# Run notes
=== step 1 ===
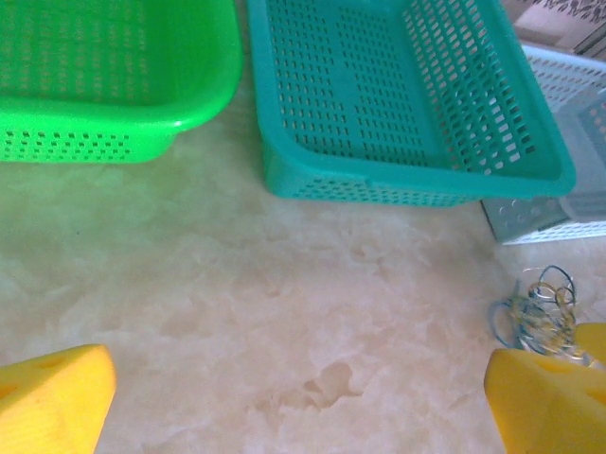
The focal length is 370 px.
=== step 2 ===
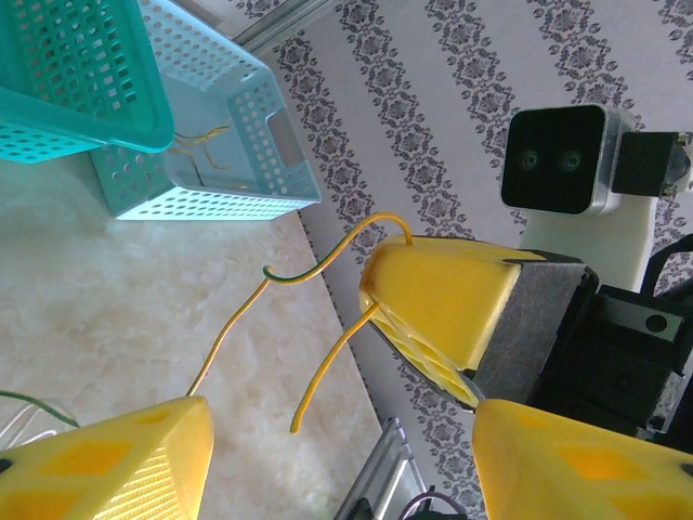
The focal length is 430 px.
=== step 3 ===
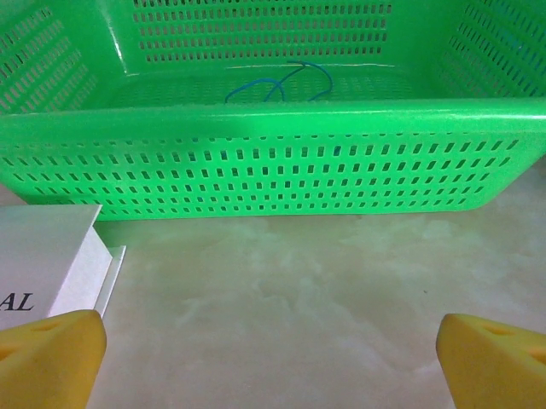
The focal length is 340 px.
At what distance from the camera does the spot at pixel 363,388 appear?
Roughly 14.6 cm.
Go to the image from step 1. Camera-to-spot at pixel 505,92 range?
Roughly 34.1 cm.
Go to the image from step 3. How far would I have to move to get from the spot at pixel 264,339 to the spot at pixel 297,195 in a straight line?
Roughly 7.6 cm.
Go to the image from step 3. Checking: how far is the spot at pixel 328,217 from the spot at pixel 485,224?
Roughly 9.7 cm.
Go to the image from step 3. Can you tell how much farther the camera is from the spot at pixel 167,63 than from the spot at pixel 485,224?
Roughly 13.0 cm.
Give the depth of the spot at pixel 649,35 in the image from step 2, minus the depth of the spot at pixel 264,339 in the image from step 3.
41.3 cm.
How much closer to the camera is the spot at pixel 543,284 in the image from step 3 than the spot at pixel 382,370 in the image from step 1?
10.7 cm.
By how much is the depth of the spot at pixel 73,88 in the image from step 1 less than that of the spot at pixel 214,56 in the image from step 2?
24.0 cm.
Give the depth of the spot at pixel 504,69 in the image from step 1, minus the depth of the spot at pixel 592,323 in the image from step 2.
18.8 cm.
